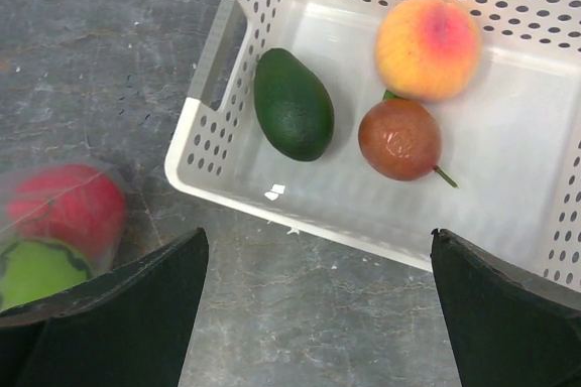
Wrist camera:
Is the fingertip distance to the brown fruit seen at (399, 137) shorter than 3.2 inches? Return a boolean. false
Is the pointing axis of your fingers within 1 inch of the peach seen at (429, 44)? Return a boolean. false
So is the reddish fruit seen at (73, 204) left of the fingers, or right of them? That's left.
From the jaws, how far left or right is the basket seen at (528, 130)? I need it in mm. 173 millimetres to the right or so.
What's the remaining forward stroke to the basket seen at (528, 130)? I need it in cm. It's 16.1 centimetres.
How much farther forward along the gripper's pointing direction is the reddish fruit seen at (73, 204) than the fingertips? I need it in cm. It's 9.3 centimetres.
